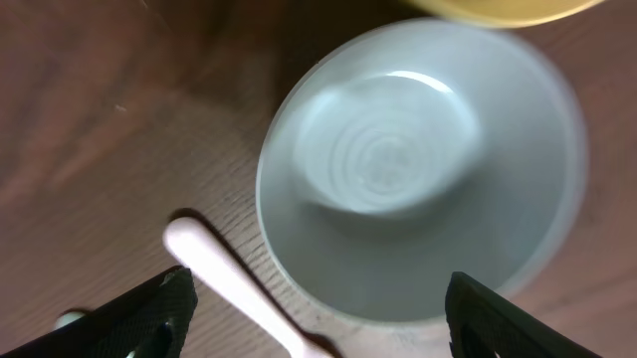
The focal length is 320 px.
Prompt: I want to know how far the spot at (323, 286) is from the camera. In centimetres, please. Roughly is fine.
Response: roughly 14 cm

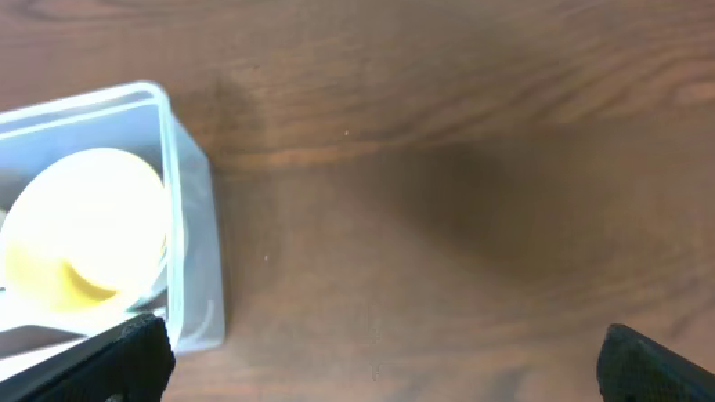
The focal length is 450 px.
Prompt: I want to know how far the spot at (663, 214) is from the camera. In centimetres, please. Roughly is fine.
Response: roughly 33 cm

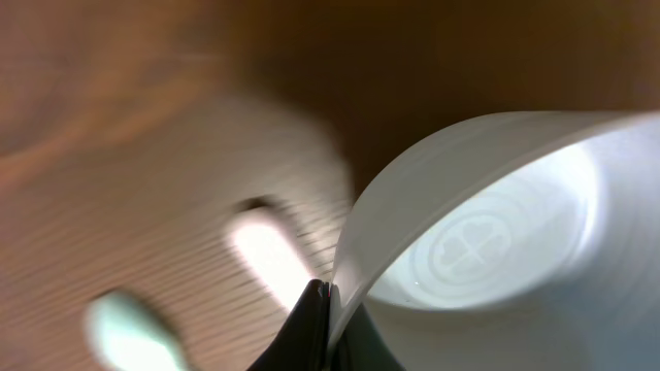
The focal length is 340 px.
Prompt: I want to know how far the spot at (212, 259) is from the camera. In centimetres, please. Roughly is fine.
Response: roughly 15 cm

